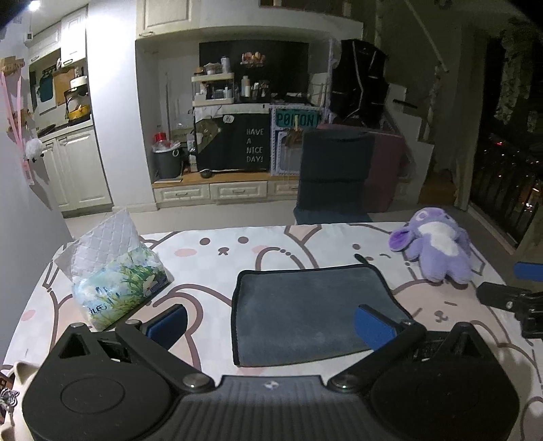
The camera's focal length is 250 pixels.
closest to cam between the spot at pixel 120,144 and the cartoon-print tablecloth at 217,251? Closer: the cartoon-print tablecloth at 217,251
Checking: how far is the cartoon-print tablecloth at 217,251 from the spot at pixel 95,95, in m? Just about 1.90 m.
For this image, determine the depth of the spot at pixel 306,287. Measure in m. Its depth is about 0.45 m.
